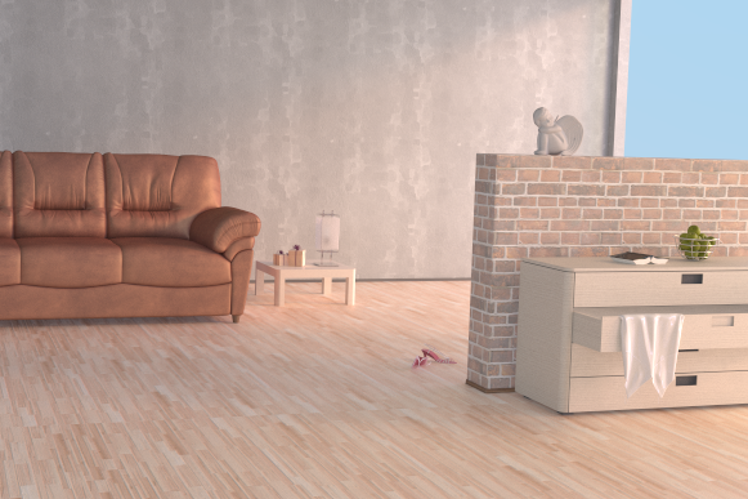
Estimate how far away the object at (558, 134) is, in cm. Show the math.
Edge pixels: (537, 130), (583, 130)
Real span ≈ 20.6 cm
Apparent span = 583 - 537 = 46 px
Focal length ≈ 1140 px
Depth = focal length * real span / apparent span = 1140 * 20.6 / 46 = 510.5 cm
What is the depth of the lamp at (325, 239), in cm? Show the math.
Edge pixels: (327, 212), (325, 265)
Real span ≈ 35.3 cm
Apparent span = sqrt((327 - 325)^2 + (265 - 212)^2) = 53 px
Depth = focal length * real span / apparent span = 1140 * 35.3 / 53 = 759.3 cm
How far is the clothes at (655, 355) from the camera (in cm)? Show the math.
Edge pixels: (661, 313), (661, 398)
Real span ≈ 33.5 cm
Apparent span = 398 - 313 = 85 px
Depth = focal length * real span / apparent span = 1140 * 33.5 / 85 = 449.3 cm
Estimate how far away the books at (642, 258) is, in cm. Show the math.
Edge pixels: (611, 255), (667, 262)
Real span ≈ 24.1 cm
Apparent span = sqrt((667 - 611)^2 + (262 - 255)^2) = 56 px
Depth = focal length * real span / apparent span = 1140 * 24.1 / 56 = 490.6 cm
